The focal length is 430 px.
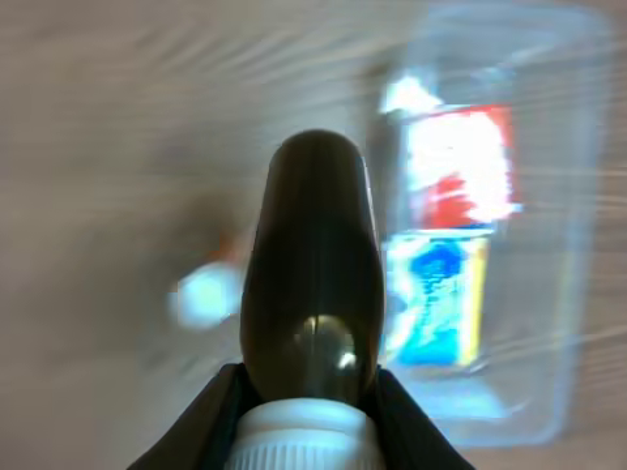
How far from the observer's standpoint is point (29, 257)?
0.365m

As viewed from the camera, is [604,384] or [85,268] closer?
[85,268]

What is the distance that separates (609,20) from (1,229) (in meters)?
0.579

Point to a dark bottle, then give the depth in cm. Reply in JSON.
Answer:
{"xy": [314, 261], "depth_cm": 9.1}

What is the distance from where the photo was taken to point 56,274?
0.369 meters

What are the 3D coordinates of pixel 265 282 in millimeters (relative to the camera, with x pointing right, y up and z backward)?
(-10, -10, -92)

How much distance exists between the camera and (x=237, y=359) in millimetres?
395

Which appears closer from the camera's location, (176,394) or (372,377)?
(372,377)

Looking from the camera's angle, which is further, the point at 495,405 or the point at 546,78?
the point at 495,405

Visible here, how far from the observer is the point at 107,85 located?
1.166 ft

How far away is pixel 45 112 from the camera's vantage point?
1.156ft

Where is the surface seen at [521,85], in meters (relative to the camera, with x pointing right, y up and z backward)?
(0.192, 0.138, -0.393)

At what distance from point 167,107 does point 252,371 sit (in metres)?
0.330

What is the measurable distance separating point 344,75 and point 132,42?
182mm

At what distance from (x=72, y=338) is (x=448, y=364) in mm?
339

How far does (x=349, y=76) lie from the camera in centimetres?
37.6

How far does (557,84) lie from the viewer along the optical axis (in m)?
0.397

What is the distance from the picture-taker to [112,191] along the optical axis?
36.6 centimetres
